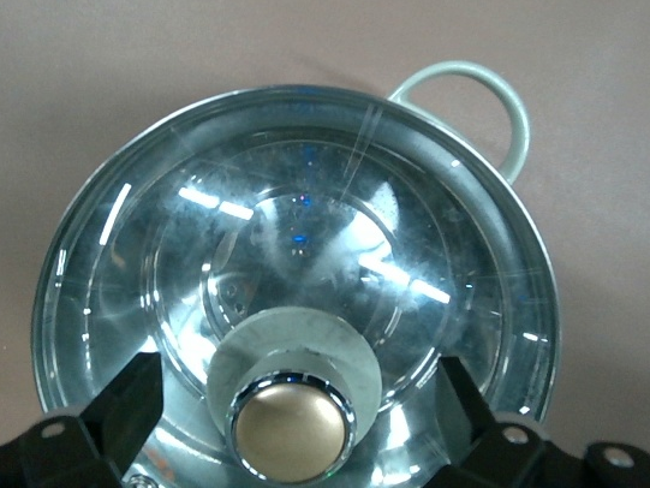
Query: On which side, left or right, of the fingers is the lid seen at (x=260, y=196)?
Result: left
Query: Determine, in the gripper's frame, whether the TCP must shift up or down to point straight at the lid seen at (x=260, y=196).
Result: up
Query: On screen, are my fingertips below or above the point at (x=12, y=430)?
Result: above
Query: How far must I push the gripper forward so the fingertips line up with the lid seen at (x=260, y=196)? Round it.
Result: approximately 11 cm
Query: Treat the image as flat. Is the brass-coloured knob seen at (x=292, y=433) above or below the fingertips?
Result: below
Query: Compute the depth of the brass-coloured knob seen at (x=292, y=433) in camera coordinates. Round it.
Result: approximately 15 cm
